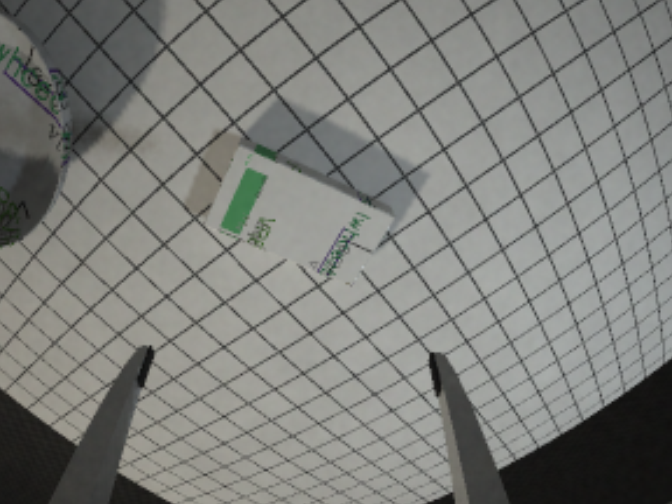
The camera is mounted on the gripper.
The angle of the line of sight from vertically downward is 30 deg.
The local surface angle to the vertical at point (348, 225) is 90 deg.
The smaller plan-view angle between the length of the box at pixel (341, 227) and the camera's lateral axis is 29 deg.
